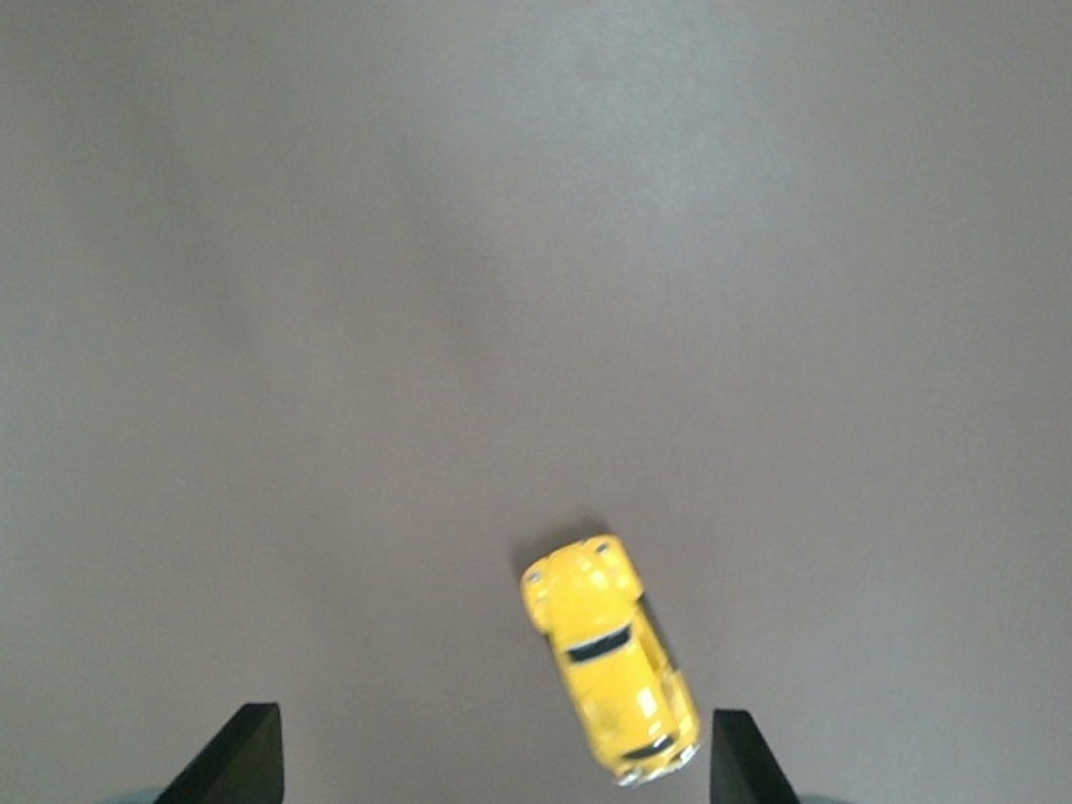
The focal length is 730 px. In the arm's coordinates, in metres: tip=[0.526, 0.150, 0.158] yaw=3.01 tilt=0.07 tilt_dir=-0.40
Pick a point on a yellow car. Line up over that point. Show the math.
Yellow car: at (581, 591)
Spot straight below the gripper: (542, 569)
Error right in the picture ≈ 0.016 m
Error up in the picture ≈ -0.007 m
Picture right, in the arm's axes = (cos(yaw), sin(yaw)) = (cos(3.01), sin(3.01)) = (-0.991, 0.131)
Picture up, in the arm's axes = (-sin(yaw), cos(yaw)) = (-0.131, -0.991)
Move = error right · picture right + error up · picture up = 0.016 · (-0.991, 0.131) + (-0.007) · (-0.131, -0.991) = (-0.015, 0.009) m
Goal = tip + move = (0.526, 0.150) + (-0.015, 0.009) = (0.511, 0.159) m
Distance to move = √((-0.015)² + 0.009²) = 0.017 m
Lined up already (within 0.02 m)? 0.017 < 0.02, so yes
